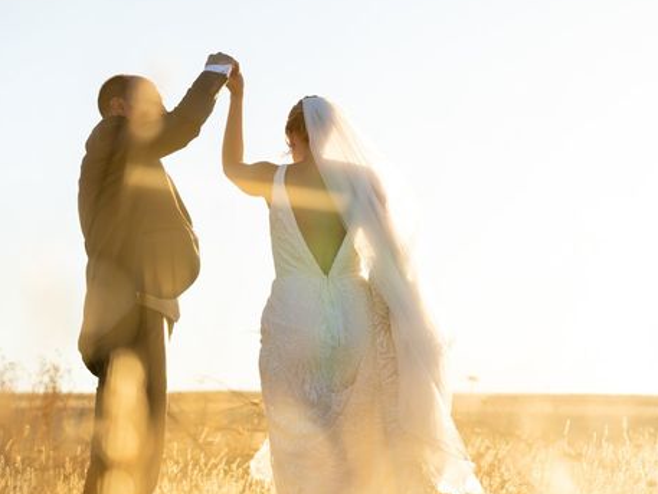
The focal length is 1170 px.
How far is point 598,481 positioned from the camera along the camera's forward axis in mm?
7442

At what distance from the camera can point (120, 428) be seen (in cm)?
547

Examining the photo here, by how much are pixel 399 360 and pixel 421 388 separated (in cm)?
16

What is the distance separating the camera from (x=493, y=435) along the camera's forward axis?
993cm

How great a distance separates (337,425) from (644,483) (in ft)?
8.51

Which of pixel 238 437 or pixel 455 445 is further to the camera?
pixel 238 437

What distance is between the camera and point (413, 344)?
5513mm

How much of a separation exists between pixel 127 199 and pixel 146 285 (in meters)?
0.42

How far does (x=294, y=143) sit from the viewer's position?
5.75m

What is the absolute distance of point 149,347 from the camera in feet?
18.2

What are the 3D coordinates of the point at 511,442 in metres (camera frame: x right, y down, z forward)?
(1.51, 1.61, 9.62)

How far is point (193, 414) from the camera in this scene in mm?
15098

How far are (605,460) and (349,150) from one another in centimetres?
375

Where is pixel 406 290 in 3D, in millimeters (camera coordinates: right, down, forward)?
(369, 205, 5550)

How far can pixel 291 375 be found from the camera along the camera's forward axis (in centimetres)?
559

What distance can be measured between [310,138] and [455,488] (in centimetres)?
181

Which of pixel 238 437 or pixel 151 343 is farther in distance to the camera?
pixel 238 437

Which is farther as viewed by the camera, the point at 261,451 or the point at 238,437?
the point at 238,437

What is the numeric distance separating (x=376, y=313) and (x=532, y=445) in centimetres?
397

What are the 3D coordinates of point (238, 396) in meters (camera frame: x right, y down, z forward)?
(-0.68, 1.12, 8.69)

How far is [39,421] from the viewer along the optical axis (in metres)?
10.9
